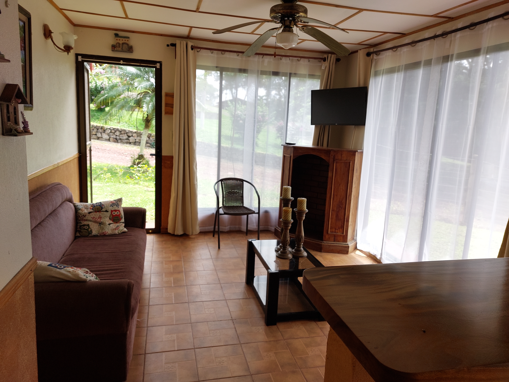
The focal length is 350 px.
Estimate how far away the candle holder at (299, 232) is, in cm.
286.6
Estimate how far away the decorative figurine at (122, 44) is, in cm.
400.0
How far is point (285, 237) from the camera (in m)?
2.707
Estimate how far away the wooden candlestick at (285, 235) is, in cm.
276.4
